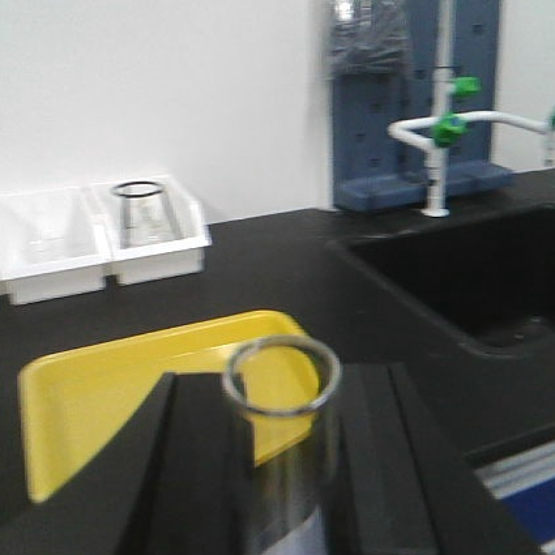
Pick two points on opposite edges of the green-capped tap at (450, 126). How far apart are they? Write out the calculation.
Physical size ~ 5.1 cm
Edge pixels: (435, 142), (459, 118)
Size in the image = sqrt((459 - 435)**2 + (142 - 118)**2) = 34 px
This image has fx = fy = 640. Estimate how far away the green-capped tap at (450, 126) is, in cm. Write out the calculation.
Depth = focal length * physical size / size in the image = 640 * 5.1 / 34 = 96.0 cm
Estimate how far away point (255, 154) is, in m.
1.250
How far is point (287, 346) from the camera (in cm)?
11.8
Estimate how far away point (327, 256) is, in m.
1.099
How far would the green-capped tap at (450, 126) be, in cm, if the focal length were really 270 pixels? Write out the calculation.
Depth = focal length * physical size / size in the image = 270 * 5.1 / 34 = 40.5 cm
